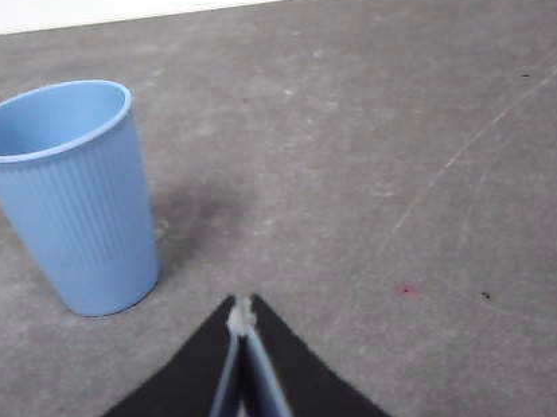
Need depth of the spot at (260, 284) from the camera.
Around 32.6 cm.
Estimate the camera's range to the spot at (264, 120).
I'd estimate 48.5 cm.
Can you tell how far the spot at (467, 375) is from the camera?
Maybe 26.0 cm.
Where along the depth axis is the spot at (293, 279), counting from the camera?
Roughly 32.5 cm.
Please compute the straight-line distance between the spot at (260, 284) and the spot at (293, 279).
approx 1.8 cm
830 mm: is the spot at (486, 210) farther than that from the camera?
No
